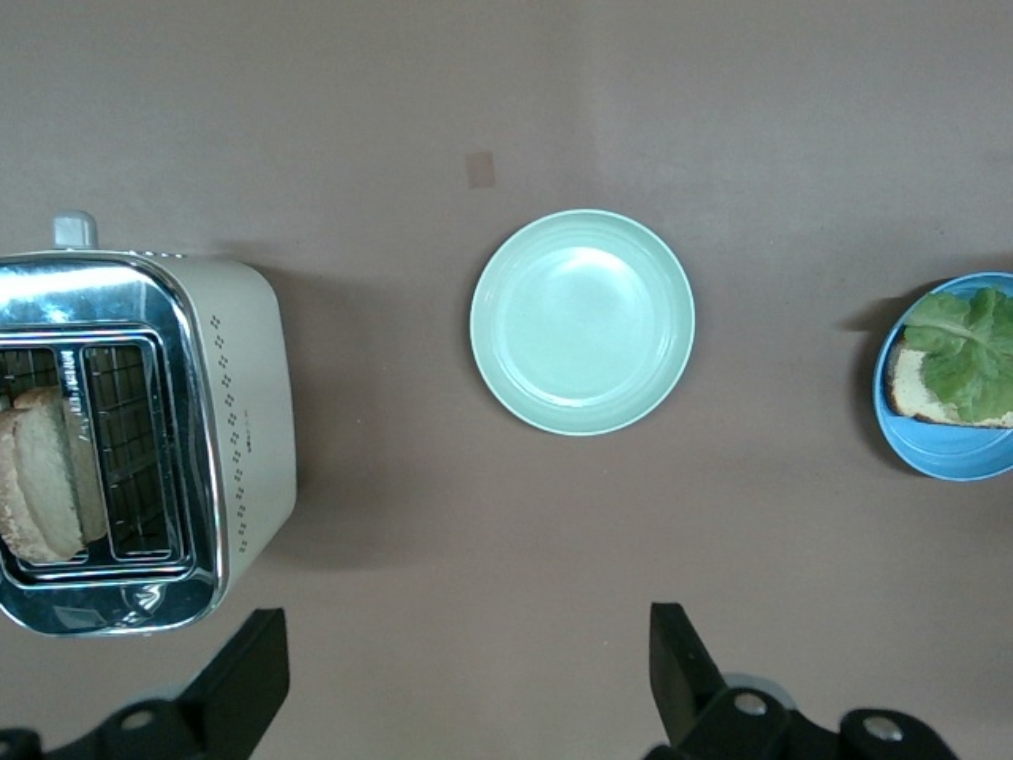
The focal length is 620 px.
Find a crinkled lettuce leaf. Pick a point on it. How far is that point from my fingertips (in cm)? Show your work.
Where the fingertips would meet: pixel (473, 618), depth ~ 16.4 cm
Crinkled lettuce leaf: pixel (961, 333), depth ~ 56.1 cm
Ahead = object depth - fingertip depth = 56.1 - 16.4 = 39.7 cm
Right of the fingertips ~ 42.6 cm
Down from the fingertips ~ -11.2 cm
Total distance = sqrt(ahead**2 + right**2 + down**2) = sqrt(39.7**2 + 42.6**2 + (-11.2)**2) = 59.3 cm
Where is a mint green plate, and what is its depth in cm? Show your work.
Position in the image: (581, 307)
Edge pixels: (582, 209), (582, 434)
Size in pixels = 434 - 209 = 225 px
Physical size ~ 20.0 cm
Distance = focal length * physical size / size in pixels = 620 * 20.0 / 225 = 55.1 cm
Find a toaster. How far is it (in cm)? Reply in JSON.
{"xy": [160, 347], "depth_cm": 36.9}
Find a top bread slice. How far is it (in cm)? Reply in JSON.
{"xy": [912, 399], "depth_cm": 58.5}
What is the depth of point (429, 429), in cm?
57.5
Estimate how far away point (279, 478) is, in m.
0.503
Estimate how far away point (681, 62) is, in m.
0.530
